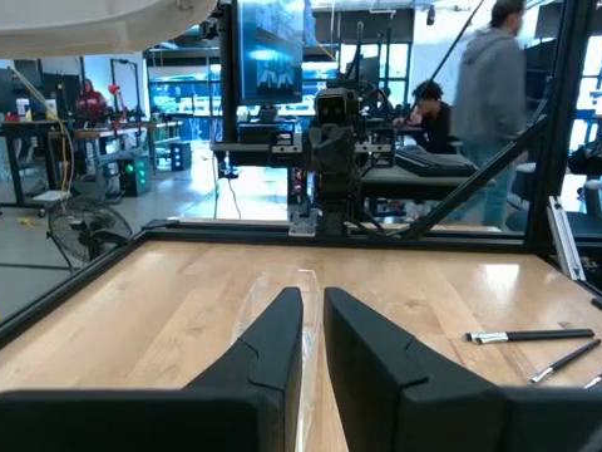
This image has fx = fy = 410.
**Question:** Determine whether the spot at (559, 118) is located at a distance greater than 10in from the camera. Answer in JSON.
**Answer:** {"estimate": true}

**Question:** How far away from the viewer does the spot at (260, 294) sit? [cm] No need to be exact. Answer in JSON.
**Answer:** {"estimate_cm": 56}

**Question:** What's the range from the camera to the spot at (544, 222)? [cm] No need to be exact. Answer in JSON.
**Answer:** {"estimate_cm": 73}

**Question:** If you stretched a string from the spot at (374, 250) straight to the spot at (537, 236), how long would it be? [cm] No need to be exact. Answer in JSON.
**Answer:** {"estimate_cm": 28}

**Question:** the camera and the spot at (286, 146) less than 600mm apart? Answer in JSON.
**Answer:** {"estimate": false}

